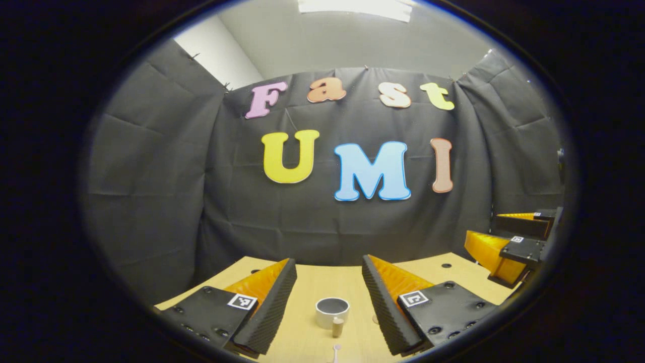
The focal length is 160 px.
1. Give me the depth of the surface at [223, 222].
72.5 centimetres
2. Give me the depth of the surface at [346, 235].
64.4 centimetres
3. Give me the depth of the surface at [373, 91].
66.9 centimetres
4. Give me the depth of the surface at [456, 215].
59.0 centimetres
